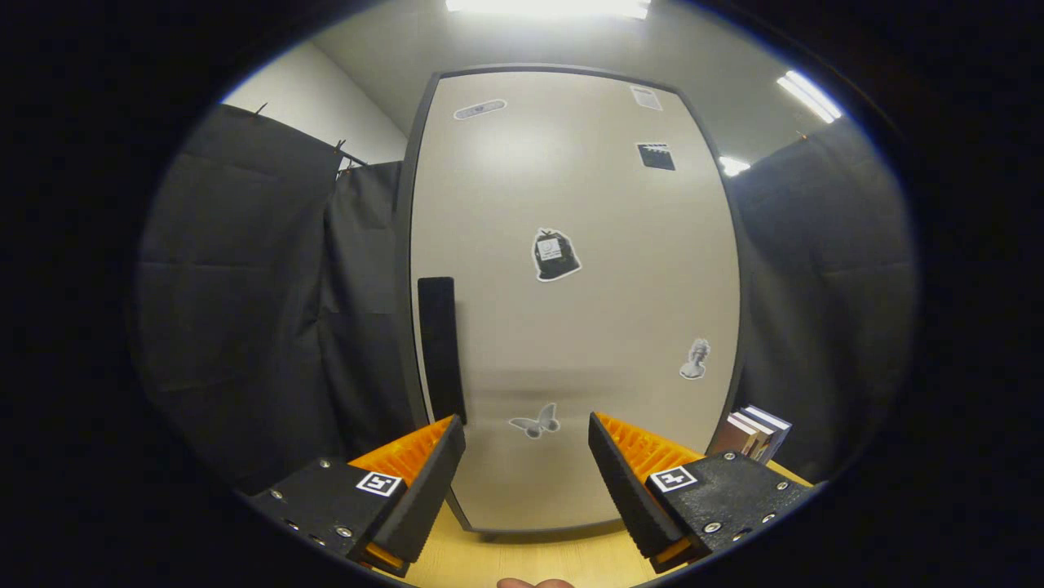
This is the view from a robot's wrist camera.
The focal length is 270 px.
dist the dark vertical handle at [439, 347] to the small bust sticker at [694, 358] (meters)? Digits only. 0.263
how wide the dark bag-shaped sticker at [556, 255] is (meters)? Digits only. 0.038
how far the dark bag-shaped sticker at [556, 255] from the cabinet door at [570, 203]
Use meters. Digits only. 0.060
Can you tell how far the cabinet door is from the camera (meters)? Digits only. 0.237
